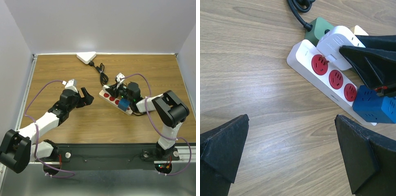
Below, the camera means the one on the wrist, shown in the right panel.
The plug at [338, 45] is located 14 centimeters from the end effector's fingertips.
